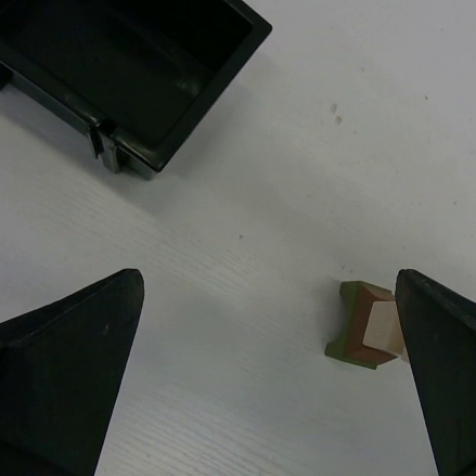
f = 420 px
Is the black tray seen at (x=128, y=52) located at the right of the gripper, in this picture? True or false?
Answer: false
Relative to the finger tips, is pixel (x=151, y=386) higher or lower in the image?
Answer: lower
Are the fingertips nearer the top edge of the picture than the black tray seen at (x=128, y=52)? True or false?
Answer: false
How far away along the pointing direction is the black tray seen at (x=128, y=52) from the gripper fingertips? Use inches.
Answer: approximately 8.6in
